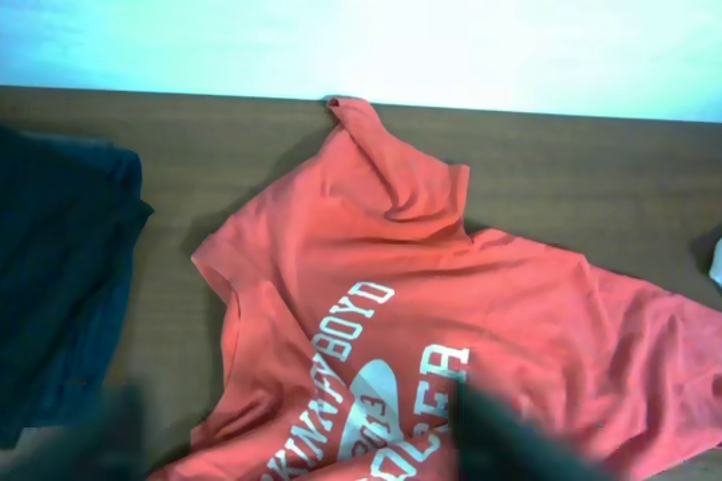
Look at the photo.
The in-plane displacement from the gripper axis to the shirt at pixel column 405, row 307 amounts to 11 centimetres right and 19 centimetres down.
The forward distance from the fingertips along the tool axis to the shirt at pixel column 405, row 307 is 31 centimetres.
